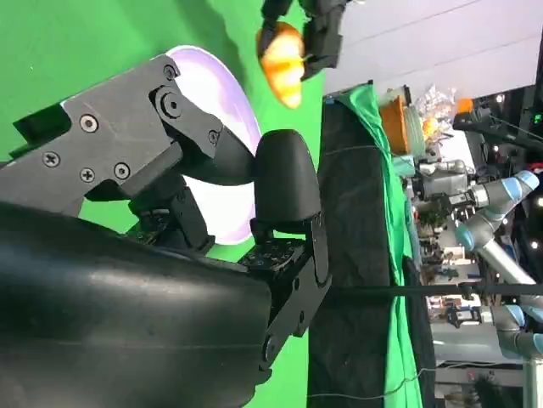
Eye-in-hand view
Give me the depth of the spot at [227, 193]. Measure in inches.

approximately 15.1 in

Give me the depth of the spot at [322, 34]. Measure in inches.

approximately 15.5 in

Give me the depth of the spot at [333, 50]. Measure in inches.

approximately 16.0 in

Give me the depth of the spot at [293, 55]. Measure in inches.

approximately 15.6 in

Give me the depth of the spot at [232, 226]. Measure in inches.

approximately 14.5 in

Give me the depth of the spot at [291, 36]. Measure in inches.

approximately 15.6 in

